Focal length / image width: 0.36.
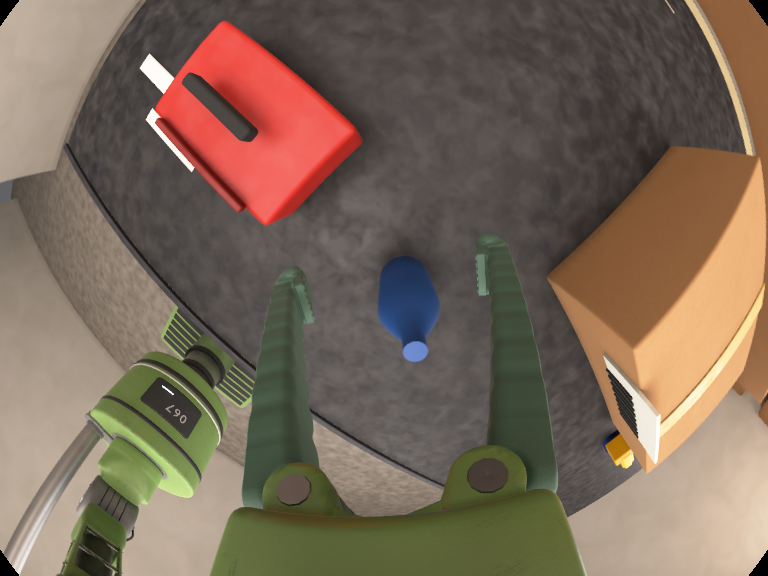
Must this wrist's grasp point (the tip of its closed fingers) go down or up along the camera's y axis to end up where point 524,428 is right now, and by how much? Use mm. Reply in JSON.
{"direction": "down", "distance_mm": 51}

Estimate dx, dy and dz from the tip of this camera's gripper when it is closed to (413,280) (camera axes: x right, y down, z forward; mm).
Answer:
(35, 4, 149)

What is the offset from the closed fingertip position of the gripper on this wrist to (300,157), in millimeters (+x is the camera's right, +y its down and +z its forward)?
(-111, -149, 82)

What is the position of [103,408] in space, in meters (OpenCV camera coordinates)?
(-0.629, 0.270, 0.357)

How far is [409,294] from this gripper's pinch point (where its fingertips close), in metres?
0.13

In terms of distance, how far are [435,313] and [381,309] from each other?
0.07 metres

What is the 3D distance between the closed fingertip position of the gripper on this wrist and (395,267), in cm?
21.2

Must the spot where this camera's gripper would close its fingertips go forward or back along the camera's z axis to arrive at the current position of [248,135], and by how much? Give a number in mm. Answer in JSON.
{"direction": "forward", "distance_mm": 22}

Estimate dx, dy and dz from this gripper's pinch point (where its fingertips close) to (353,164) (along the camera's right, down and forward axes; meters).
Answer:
(-0.056, -0.189, 0.195)

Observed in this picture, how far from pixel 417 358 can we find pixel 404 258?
0.21m

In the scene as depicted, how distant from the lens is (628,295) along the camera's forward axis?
30.7 centimetres

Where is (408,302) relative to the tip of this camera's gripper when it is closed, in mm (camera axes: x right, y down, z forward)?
(25, 33, 119)

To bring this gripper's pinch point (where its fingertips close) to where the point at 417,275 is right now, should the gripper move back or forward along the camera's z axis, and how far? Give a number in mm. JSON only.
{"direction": "forward", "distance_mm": 171}

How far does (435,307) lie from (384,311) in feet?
0.23

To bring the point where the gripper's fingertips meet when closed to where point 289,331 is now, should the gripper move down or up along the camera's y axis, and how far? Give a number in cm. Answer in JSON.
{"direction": "down", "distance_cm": 3.7}

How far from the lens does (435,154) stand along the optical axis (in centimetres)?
42.0

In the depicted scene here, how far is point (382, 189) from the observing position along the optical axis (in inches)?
17.50

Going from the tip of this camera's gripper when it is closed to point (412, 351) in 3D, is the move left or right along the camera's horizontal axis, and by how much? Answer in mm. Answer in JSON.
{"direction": "right", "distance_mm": 26}

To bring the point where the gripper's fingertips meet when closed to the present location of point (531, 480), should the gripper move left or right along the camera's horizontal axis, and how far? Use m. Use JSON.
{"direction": "right", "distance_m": 0.029}

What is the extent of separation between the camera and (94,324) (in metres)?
1.61
